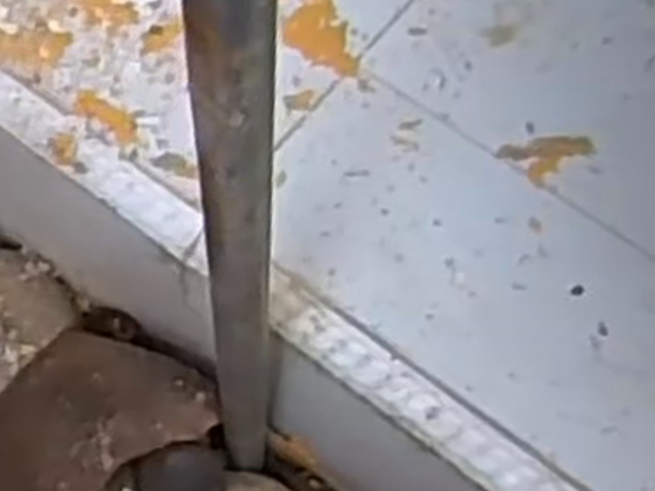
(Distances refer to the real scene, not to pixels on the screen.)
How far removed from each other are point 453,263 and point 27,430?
0.796 feet

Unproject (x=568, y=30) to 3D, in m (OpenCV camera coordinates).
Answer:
(0.115, -0.105, 0.641)

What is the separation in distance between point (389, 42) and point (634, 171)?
0.130m

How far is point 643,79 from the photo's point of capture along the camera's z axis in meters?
0.631

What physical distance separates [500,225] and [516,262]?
0.75 inches

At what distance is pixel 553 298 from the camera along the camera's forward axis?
1.894ft

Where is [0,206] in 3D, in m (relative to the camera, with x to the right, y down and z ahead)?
(-0.192, -0.023, 0.726)

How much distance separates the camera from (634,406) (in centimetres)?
55.8

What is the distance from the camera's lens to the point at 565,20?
2.112ft

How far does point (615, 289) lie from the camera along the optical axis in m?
0.580

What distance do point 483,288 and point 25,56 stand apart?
24.7 centimetres

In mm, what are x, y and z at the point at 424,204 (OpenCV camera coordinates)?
(43, -19, 594)

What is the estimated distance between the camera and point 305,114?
61.0 centimetres

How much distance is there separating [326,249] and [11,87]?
17.4cm

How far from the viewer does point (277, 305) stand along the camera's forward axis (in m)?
0.570

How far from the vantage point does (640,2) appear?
2.142ft

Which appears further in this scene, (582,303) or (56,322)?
(56,322)

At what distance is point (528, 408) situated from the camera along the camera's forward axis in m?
0.553

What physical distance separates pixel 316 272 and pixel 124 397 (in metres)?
0.131

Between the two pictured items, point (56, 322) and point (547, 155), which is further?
point (56, 322)
